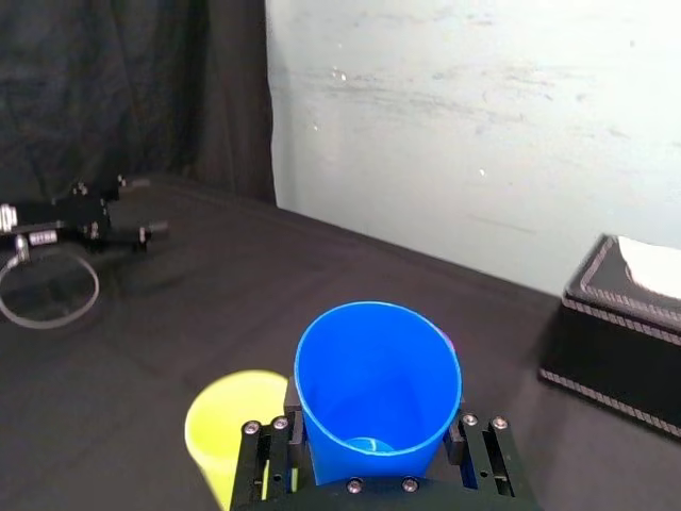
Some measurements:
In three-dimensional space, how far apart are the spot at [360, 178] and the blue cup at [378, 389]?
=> The distance is about 0.773 meters.
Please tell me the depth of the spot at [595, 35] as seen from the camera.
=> Somewhere near 0.560 meters.
